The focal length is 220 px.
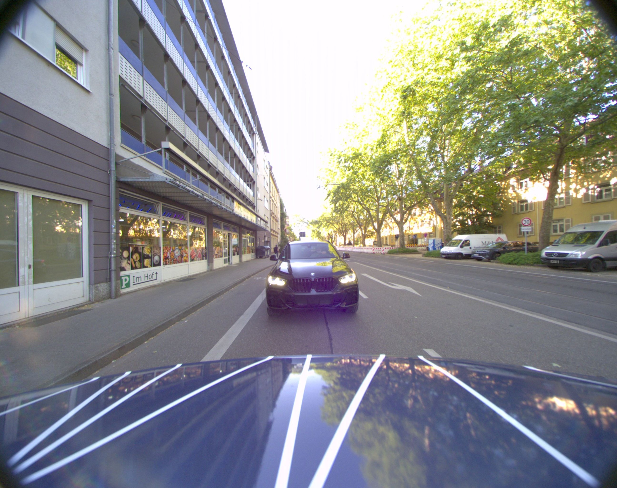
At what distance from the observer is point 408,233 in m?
55.2

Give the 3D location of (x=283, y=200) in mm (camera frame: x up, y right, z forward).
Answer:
(13099, -7518, 61782)

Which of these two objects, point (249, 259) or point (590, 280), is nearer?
point (590, 280)

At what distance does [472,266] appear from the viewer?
15135mm

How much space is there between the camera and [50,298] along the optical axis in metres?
4.43

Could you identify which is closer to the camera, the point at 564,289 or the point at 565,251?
the point at 564,289

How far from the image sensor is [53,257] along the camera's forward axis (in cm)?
452

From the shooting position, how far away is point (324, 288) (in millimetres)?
4275

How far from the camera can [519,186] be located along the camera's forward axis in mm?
27674

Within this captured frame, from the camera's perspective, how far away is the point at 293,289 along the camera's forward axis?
4201mm

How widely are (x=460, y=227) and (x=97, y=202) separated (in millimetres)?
37317

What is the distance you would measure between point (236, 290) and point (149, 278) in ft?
9.38

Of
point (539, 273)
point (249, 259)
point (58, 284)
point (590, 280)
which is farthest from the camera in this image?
point (249, 259)

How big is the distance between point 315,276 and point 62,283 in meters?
5.49

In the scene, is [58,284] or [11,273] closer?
[11,273]

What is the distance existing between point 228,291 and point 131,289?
2.77 meters

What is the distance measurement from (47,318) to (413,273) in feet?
42.8

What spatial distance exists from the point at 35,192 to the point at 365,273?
11858mm

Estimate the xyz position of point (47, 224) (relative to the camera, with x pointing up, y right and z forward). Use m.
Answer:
(0.44, -5.33, 4.41)

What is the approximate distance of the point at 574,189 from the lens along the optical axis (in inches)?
870

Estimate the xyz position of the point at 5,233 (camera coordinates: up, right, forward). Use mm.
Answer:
(217, -5286, 3762)

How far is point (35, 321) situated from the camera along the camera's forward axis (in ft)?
13.6

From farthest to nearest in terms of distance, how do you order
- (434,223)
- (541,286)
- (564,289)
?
1. (434,223)
2. (541,286)
3. (564,289)
